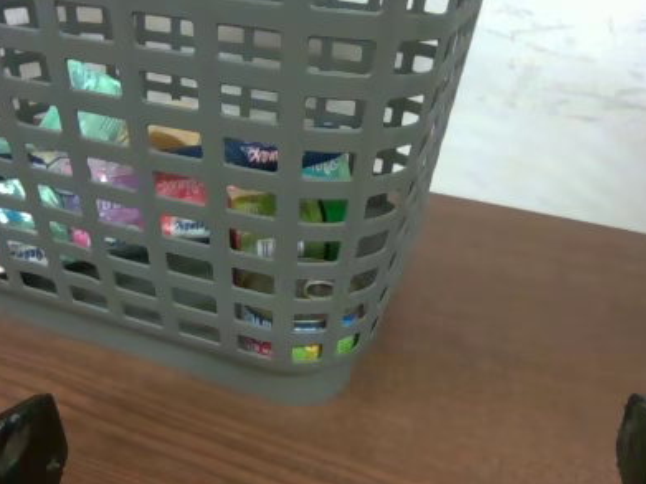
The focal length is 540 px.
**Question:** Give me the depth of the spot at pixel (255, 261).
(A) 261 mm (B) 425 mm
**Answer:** A

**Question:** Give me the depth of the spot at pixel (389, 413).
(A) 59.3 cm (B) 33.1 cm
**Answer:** B

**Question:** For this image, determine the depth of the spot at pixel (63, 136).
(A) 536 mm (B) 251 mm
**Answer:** B

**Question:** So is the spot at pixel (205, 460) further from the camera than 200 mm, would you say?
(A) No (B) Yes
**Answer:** B

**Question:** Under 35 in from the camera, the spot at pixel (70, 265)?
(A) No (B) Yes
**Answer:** B

